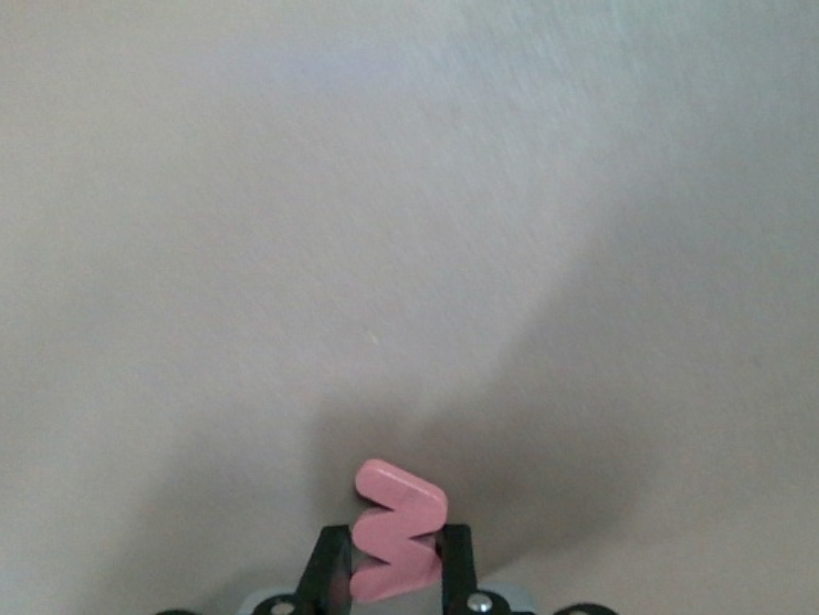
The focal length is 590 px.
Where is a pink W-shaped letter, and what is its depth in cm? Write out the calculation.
Position in the image: (394, 536)
Edge pixels: (393, 595), (403, 472)
Apparent size = sqrt((403 - 393)^2 + (595 - 472)^2) = 123 px
Physical size: about 3.3 cm
Depth = focal length * physical size / apparent size = 590 * 3.3 / 123 = 15.8 cm
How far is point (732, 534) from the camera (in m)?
0.16
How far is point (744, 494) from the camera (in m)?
0.15
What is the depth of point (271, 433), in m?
0.16
